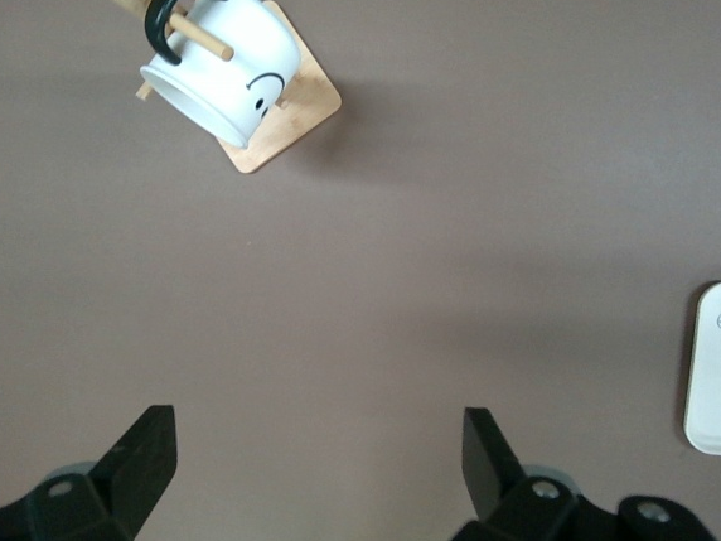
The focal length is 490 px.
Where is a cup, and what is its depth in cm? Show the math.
Pixel: (227, 97)
Edge pixels: (149, 9), (279, 96)
Apparent size = sqrt((279 - 149)^2 + (96 - 9)^2) = 156 px
Actual size ≈ 10.6 cm
Distance = focal length * actual size / apparent size = 490 * 10.6 / 156 = 33.3 cm
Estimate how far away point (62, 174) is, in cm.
67.0
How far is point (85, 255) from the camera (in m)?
0.678
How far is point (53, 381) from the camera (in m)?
0.703
